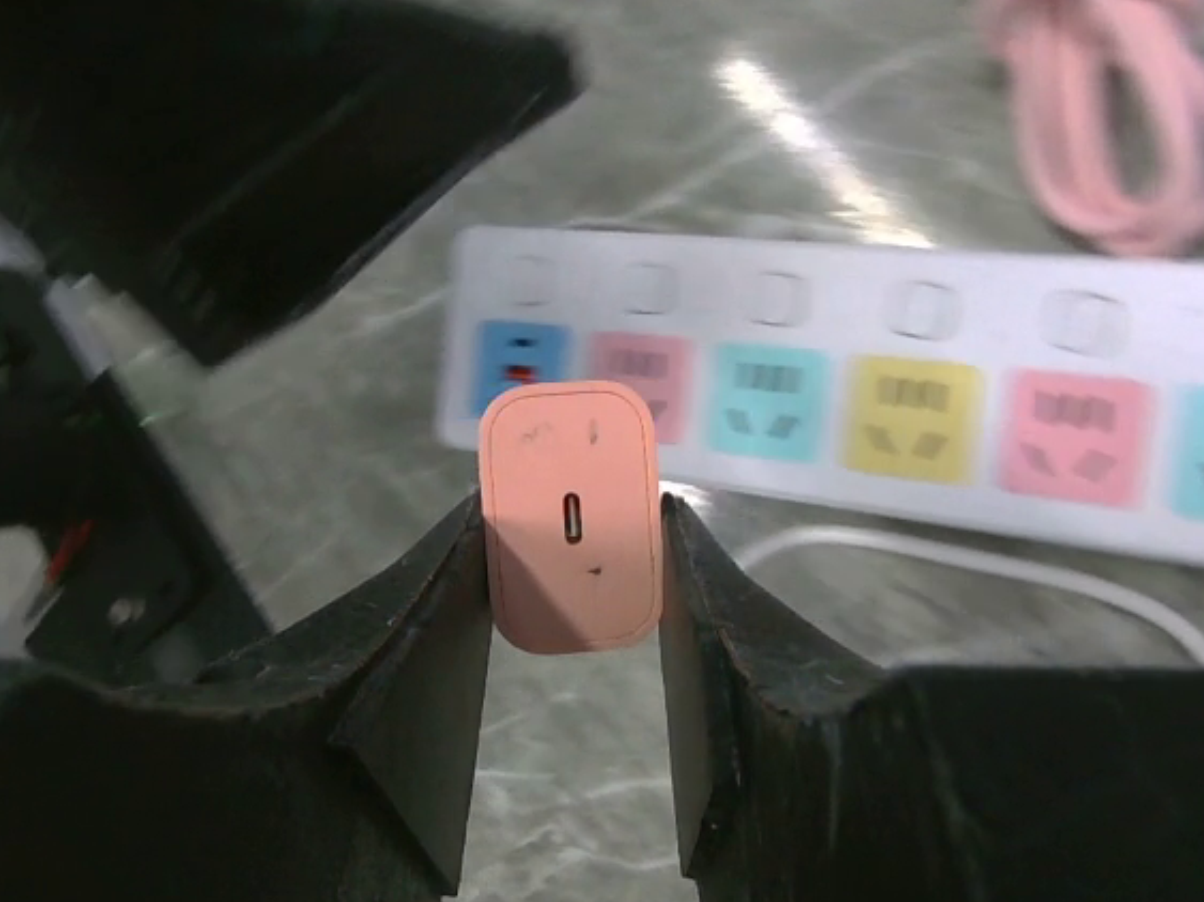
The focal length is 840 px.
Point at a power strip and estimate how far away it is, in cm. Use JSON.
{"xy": [1083, 400], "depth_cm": 22.5}
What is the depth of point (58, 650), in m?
0.40
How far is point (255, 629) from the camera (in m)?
0.36
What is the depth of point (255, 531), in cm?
36.6
